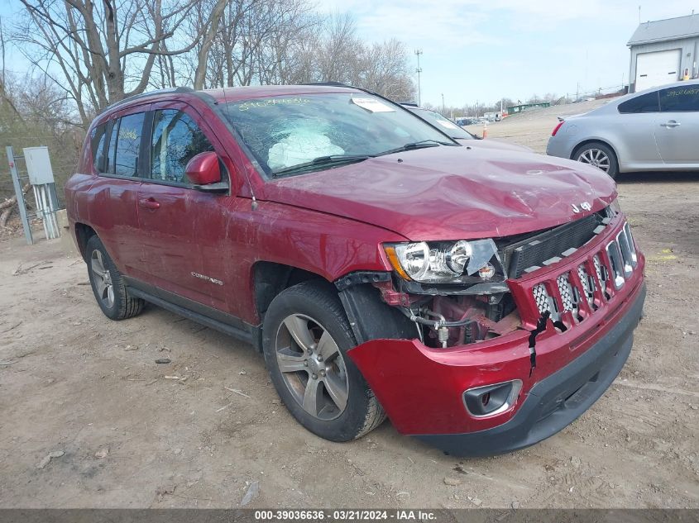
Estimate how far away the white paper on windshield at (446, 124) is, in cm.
924.2
